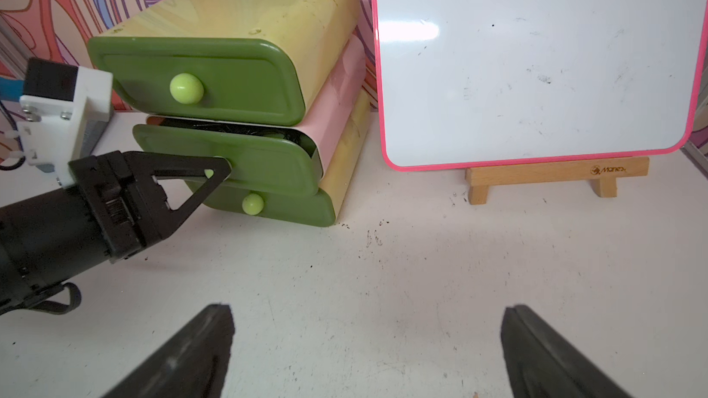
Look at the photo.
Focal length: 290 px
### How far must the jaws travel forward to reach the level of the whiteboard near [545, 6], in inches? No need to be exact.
11

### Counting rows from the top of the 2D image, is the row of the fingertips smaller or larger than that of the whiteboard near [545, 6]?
larger

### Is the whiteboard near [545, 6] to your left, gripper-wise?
no

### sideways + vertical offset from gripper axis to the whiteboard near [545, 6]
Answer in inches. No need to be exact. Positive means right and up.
[7, 3]

